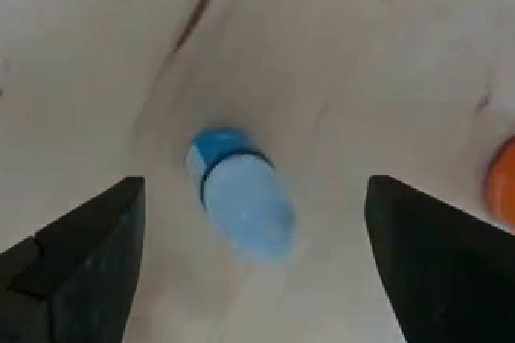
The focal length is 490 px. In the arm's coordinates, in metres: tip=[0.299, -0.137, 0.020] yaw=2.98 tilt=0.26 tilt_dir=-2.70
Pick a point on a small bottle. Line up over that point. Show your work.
Small bottle: at (241, 189)
Going straight down, the gripper lands at: (241, 199)
Error right in the image ≈ -0.001 m
Error up in the image ≈ 0.004 m
Image right, in the arm's axes = (cos(yaw), sin(yaw)) = (cos(2.98), sin(2.98)) = (-0.987, 0.161)
Image up, in the arm's axes = (-sin(yaw), cos(yaw)) = (-0.161, -0.987)
Move = error right × image right + error up × image up = -0.001 × (-0.987, 0.161) + 0.004 × (-0.161, -0.987) = (0.000, -0.004) m
Goal = tip + move = (0.299, -0.137) + (0.000, -0.004) = (0.299, -0.141) m
Distance to move = √(0.000² + (-0.004)²) = 0.004 m
Lined up before the move (within 0.02 m)? 0.004 < 0.02, so yes
